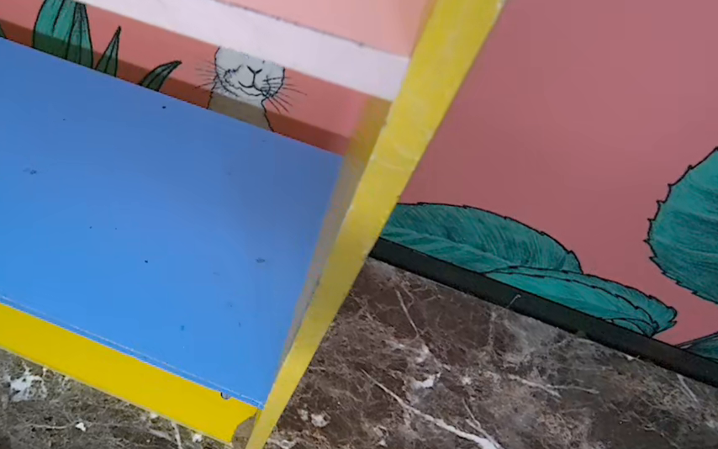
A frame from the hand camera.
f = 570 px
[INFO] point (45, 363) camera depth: 0.45 meters.
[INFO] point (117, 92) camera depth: 0.44 meters.
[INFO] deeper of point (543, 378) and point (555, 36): Point (543, 378).
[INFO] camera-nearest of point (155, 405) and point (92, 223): Point (92, 223).
